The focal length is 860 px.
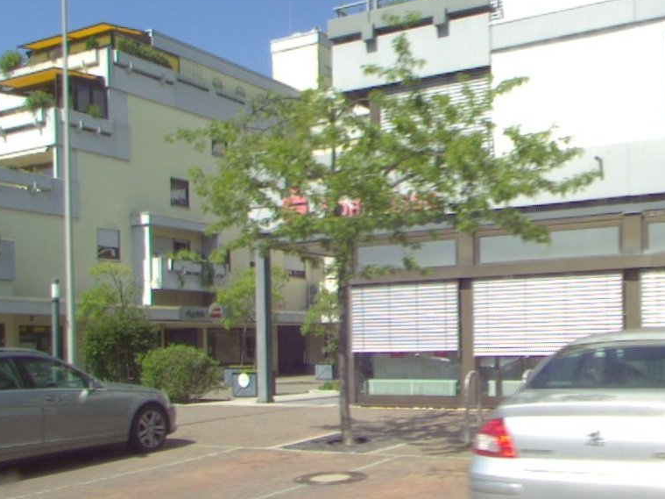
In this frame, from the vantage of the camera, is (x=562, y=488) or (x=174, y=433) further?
(x=174, y=433)

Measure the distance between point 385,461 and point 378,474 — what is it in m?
0.85

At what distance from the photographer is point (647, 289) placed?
13.8m

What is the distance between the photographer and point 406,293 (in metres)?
16.5

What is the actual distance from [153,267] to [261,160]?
28852mm

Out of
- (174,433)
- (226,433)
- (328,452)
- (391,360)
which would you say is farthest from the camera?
(391,360)

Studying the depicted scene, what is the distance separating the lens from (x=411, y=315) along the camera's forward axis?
53.8 ft

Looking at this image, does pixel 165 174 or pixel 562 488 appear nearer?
pixel 562 488

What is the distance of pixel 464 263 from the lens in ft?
52.1

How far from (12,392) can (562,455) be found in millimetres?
7589

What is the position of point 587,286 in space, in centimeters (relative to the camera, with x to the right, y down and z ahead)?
(438, 58, 1439)

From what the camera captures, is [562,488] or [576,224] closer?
[562,488]

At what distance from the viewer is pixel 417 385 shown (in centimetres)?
1651

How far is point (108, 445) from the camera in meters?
11.3

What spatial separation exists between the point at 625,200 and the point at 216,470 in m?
8.30

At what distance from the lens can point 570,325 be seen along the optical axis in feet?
47.6

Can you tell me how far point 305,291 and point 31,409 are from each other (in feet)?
127

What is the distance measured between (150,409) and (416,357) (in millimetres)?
6393

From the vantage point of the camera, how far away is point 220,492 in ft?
28.3

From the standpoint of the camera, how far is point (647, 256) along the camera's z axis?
13881 millimetres

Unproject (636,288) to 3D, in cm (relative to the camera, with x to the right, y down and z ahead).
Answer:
(510, 59, 1397)

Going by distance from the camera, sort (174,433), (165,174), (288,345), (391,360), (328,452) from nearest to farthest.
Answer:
1. (328,452)
2. (174,433)
3. (391,360)
4. (165,174)
5. (288,345)

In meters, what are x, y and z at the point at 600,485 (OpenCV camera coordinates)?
(1.40, 1.18, 4.27)
